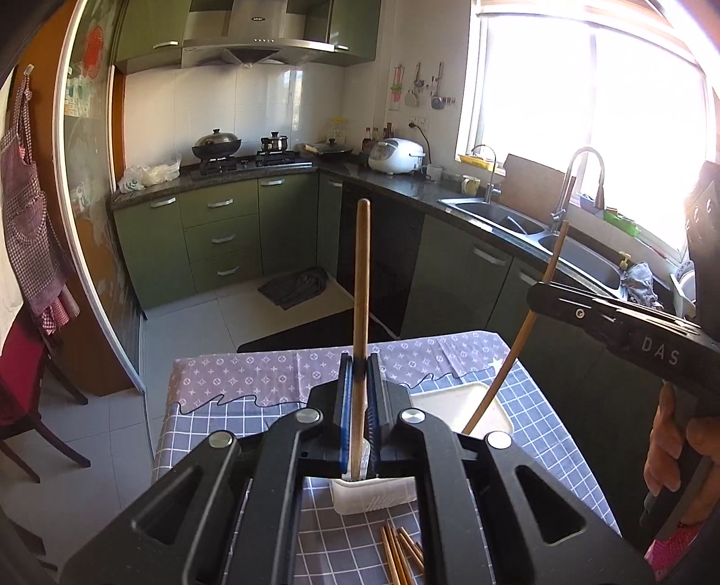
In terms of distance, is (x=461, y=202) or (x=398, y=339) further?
(x=398, y=339)

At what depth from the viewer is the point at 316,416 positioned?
79 millimetres

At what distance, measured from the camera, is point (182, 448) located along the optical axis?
0.27 m

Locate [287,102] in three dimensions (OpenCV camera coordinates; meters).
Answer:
(-0.529, -1.443, 1.665)

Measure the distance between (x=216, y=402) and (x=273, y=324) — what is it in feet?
4.03

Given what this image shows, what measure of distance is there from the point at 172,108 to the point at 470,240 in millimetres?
1956

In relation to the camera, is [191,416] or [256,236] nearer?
[191,416]

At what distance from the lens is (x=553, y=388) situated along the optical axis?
28.38 inches

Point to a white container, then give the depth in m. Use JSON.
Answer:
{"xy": [459, 401], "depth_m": 0.215}

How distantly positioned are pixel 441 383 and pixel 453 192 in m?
1.11

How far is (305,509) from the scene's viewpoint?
237 millimetres

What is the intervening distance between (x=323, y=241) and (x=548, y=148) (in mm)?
1477

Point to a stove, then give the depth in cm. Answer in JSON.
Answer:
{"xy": [248, 162], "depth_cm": 144.3}

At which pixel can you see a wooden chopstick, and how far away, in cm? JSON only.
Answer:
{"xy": [361, 279], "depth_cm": 12.3}

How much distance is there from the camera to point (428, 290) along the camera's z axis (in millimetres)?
1146

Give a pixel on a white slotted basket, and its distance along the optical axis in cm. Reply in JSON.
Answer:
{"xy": [374, 497], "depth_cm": 18.7}

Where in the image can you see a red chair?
[18, 405]

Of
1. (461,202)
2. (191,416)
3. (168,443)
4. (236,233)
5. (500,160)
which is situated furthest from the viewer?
(236,233)

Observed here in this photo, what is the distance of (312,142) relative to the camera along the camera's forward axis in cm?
194.8

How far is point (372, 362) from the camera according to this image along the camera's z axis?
11.3cm

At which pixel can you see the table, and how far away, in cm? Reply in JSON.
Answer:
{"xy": [252, 383], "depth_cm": 38.0}

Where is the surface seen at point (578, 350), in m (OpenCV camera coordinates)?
(0.662, 0.166, 0.627)

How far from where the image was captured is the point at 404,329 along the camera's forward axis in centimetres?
136.4
